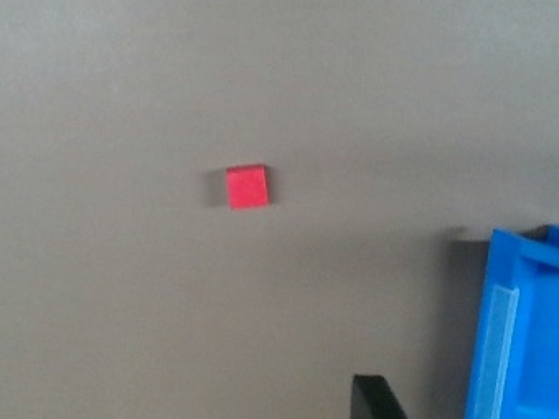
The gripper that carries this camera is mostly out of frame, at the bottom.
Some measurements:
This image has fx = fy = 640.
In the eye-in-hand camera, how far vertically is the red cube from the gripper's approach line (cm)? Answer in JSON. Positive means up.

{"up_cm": 1.6}

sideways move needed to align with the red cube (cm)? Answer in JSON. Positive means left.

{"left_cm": -4.7}

